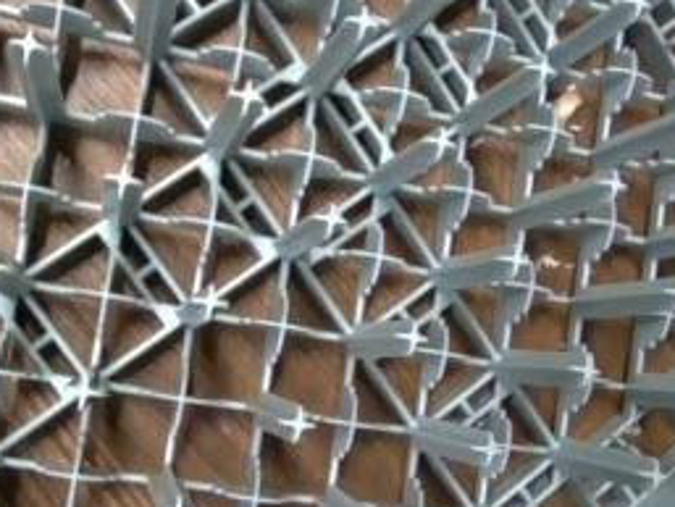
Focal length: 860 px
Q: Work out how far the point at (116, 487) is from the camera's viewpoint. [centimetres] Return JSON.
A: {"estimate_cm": 36.6}
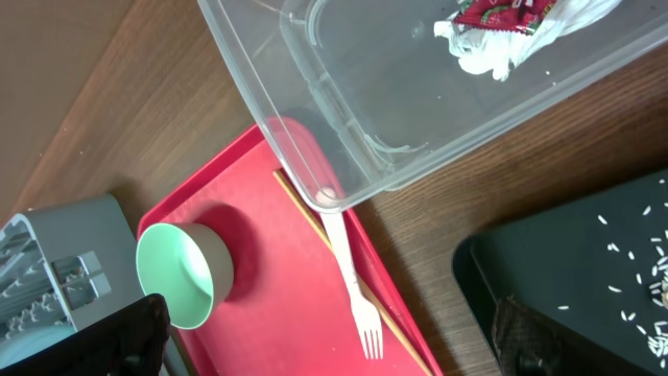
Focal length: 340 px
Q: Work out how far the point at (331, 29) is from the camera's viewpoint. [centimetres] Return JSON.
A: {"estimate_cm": 28.6}
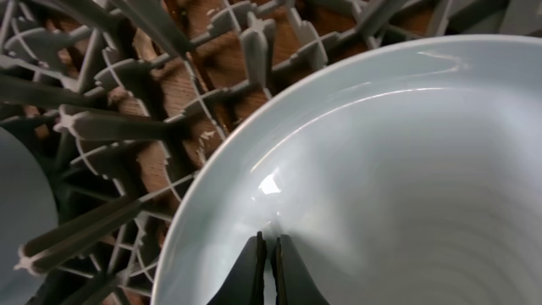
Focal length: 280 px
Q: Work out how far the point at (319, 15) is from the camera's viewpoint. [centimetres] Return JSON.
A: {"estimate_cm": 18.1}
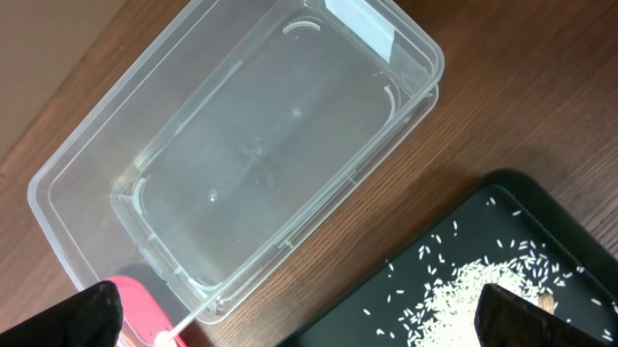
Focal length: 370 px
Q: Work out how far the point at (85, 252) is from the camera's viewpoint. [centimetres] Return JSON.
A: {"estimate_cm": 30.5}
